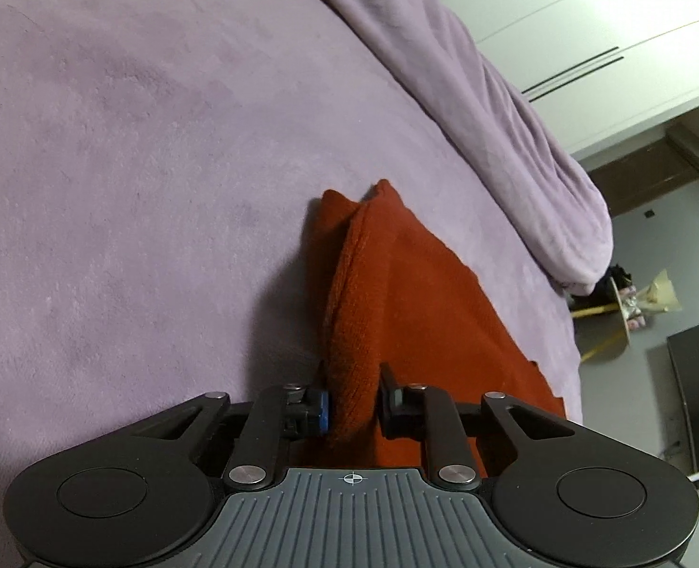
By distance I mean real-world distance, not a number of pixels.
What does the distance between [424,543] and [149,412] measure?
101 millimetres

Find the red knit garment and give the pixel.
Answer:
(398, 295)

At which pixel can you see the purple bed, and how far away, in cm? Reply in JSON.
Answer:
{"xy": [137, 185], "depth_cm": 12.8}

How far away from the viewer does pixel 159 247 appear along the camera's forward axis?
129mm

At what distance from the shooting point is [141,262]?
12.1 centimetres

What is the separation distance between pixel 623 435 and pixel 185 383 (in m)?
2.22

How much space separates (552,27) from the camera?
127.3 centimetres

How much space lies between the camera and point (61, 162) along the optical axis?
101 millimetres

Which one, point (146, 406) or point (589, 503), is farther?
point (146, 406)

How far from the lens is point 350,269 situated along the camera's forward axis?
16.4cm

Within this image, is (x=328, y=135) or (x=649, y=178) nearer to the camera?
(x=328, y=135)

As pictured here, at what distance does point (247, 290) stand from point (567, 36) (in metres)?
2.10

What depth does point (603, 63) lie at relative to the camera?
4.201 feet

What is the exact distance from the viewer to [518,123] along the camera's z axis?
689mm

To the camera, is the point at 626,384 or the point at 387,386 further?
the point at 626,384

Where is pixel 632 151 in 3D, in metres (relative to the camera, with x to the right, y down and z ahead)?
(3.067, -1.438, 2.744)

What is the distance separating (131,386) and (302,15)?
0.41m

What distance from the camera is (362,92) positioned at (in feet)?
1.13

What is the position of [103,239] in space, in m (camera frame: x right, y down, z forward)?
(-0.093, -0.017, 0.111)
